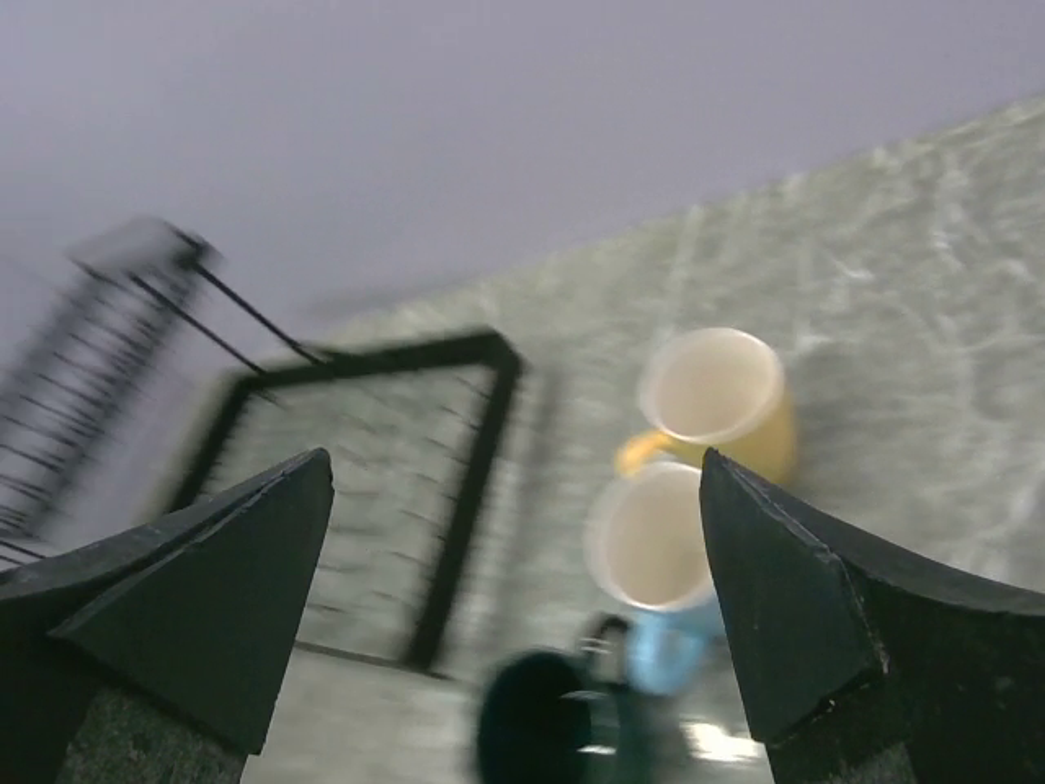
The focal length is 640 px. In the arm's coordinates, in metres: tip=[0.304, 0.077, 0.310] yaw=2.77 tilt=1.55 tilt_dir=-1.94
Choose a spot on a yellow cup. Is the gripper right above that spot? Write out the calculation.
Yellow cup: pixel (712, 387)
Going straight down, the gripper lands at: (796, 720)
Error right in the image ≈ 0.006 m, ignoring height (the point only appears left of the landing spot because of the viewpoint)
Error up in the image ≈ 0.185 m
Image right, in the arm's axes = (cos(yaw), sin(yaw)) = (cos(2.77), sin(2.77)) = (-0.932, 0.363)
Image up, in the arm's axes = (-sin(yaw), cos(yaw)) = (-0.363, -0.932)
Move = error right × image right + error up × image up = 0.006 × (-0.932, 0.363) + 0.185 × (-0.363, -0.932) = (-0.073, -0.170) m
Goal = tip + move = (0.304, 0.077) + (-0.073, -0.170) = (0.231, -0.093) m
Distance to move = √((-0.073)² + (-0.170)²) = 0.185 m
Lined up (within 0.02 m)? 0.185 ≥ 0.02, so no
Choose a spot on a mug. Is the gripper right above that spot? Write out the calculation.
Mug: pixel (647, 554)
Going straight down, the gripper lands at: (796, 720)
Error right in the image ≈ -0.053 m
Error up in the image ≈ 0.084 m
Image right, in the arm's axes = (cos(yaw), sin(yaw)) = (cos(2.77), sin(2.77)) = (-0.932, 0.363)
Image up, in the arm's axes = (-sin(yaw), cos(yaw)) = (-0.363, -0.932)
Move = error right × image right + error up × image up = -0.053 × (-0.932, 0.363) + 0.084 × (-0.363, -0.932) = (0.019, -0.098) m
Goal = tip + move = (0.304, 0.077) + (0.019, -0.098) = (0.323, -0.021) m
Distance to move = √(0.019² + (-0.098)²) = 0.100 m
Lined up (within 0.02 m)? 0.100 ≥ 0.02, so no
